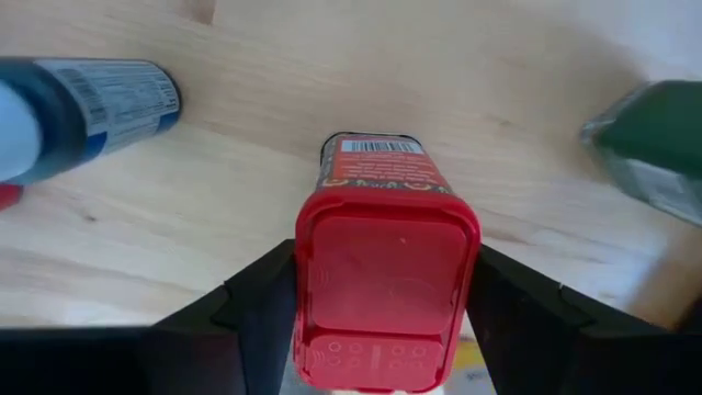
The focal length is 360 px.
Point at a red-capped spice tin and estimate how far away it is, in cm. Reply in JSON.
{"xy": [388, 229], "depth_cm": 8.7}
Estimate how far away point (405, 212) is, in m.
0.09
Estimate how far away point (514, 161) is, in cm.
18.3
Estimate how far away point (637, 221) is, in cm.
19.7
